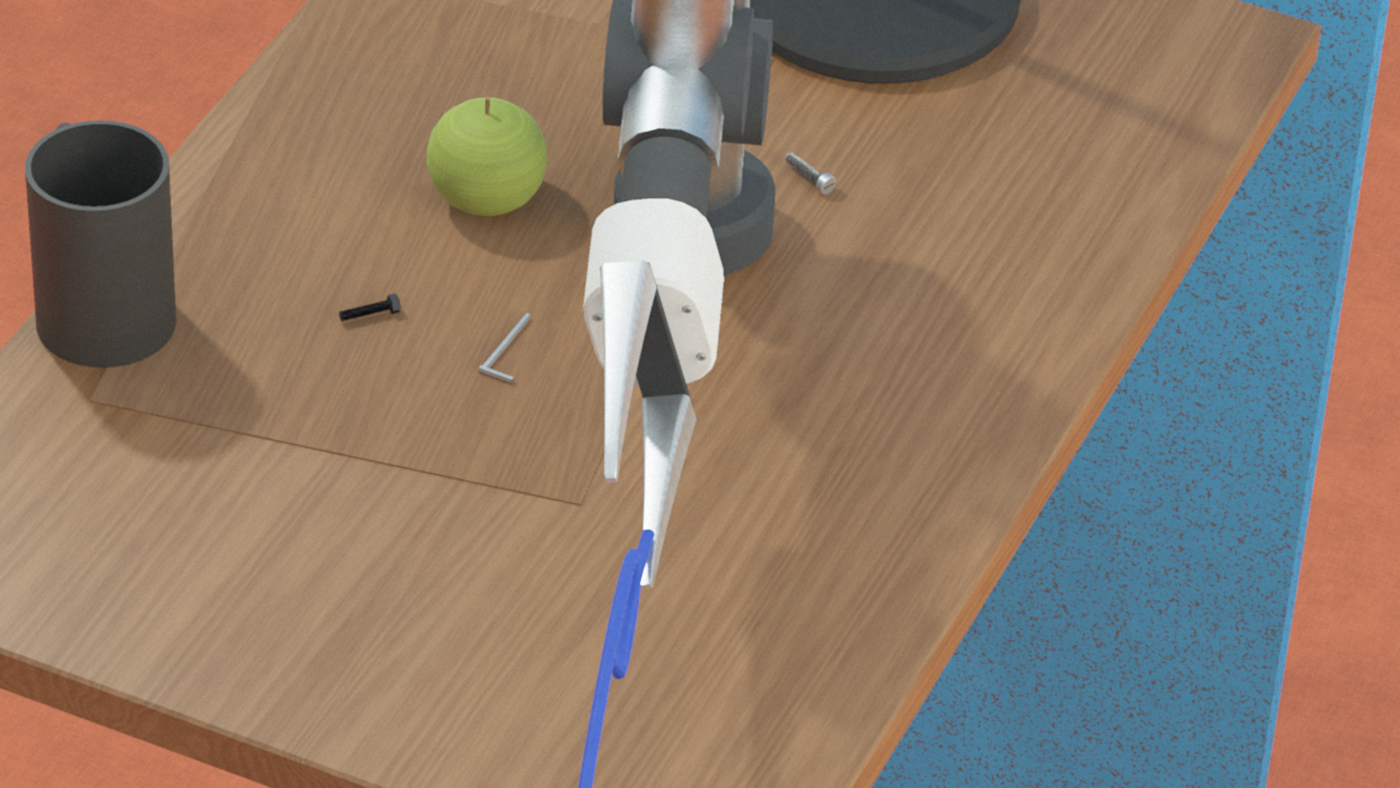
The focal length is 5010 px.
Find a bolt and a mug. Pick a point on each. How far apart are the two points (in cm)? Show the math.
Bolt: at (820, 180), depth ≈ 272.4 cm
Mug: at (101, 243), depth ≈ 254.7 cm
Offset across the image ≈ 37.2 cm
Depth offset = 272.4 - 254.7 = 17.7 cm
Distance = sqrt(offset across the image^2 + depth offset^2) = sqrt(37.2^2 + 17.7^2) = 41.2 cm
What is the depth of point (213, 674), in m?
2.44
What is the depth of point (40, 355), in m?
2.61
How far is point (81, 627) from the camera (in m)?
2.46
